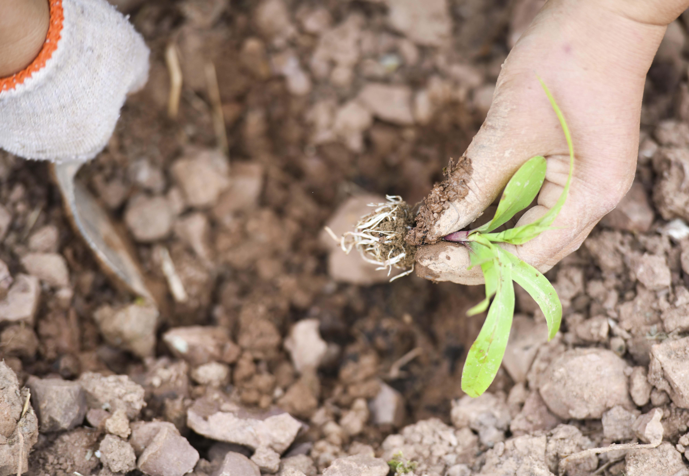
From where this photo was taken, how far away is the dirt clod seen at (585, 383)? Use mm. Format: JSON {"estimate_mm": 279}
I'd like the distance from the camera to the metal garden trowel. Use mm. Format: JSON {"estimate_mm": 350}
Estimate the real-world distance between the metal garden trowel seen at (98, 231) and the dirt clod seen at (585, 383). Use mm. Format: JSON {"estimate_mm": 284}
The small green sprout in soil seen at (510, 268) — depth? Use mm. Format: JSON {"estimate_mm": 263}
